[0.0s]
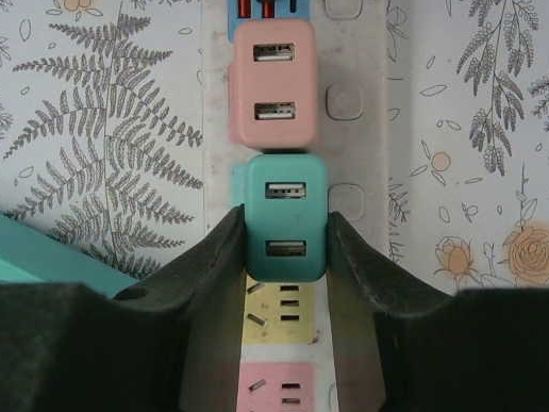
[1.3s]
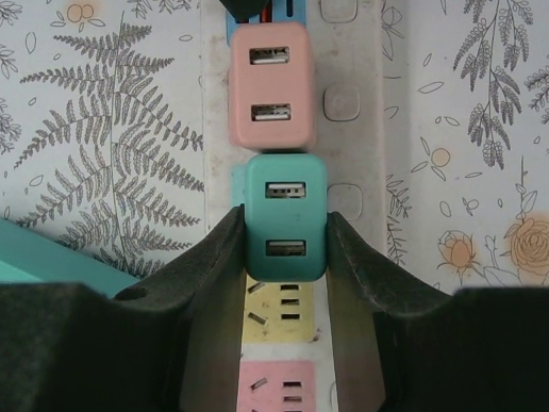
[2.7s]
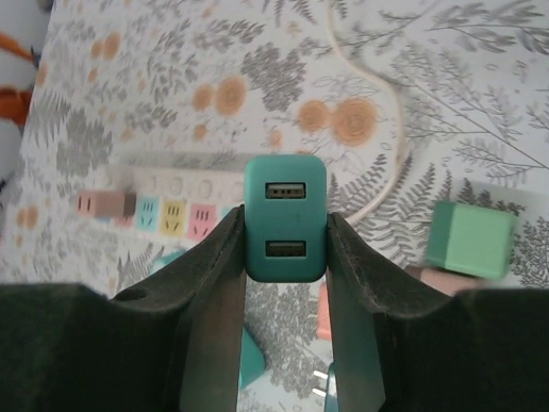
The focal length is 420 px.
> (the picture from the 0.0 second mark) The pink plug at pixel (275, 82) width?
0.027 m
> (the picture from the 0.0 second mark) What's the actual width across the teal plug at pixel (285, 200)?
0.025 m
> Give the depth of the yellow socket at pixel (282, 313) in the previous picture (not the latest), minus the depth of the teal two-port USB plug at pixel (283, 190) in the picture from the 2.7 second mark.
0.050 m
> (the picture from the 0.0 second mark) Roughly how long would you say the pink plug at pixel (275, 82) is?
0.039 m
